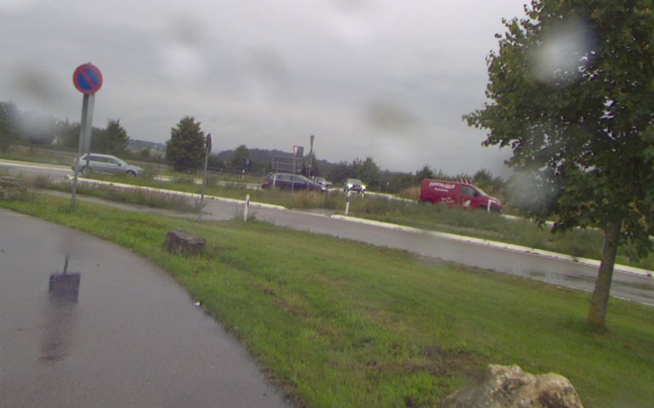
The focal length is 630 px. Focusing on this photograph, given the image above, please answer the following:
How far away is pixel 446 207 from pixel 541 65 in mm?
22984

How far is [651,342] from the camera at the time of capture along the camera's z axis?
28.7ft

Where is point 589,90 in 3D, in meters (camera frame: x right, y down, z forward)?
(3.23, -1.37, 7.95)

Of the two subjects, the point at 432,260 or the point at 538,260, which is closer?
the point at 432,260

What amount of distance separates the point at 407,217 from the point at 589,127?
20.8 m

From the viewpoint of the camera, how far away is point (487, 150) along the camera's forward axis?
929cm

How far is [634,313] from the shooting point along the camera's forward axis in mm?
13068

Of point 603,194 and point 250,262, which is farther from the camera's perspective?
point 250,262

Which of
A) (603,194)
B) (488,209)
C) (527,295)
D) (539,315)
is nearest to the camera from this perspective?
(603,194)

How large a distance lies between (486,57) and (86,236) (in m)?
6.59

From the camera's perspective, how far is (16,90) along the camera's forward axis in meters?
11.5

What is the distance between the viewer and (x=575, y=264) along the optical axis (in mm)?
21398

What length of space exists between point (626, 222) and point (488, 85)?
2.83m

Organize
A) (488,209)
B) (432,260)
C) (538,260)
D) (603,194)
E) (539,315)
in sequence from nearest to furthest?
(603,194) < (539,315) < (432,260) < (538,260) < (488,209)

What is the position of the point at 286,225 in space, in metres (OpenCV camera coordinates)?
(-1.57, 0.77, 24.00)

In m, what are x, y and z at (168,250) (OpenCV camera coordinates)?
(-2.17, 0.62, 8.56)

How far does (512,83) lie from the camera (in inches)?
339

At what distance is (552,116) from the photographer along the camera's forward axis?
840 centimetres

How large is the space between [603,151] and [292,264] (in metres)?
5.07

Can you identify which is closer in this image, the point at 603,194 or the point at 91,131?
the point at 603,194

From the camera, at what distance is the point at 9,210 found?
11.1 m

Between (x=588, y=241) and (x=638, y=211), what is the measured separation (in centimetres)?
1988

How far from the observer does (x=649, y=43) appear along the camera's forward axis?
25.6ft
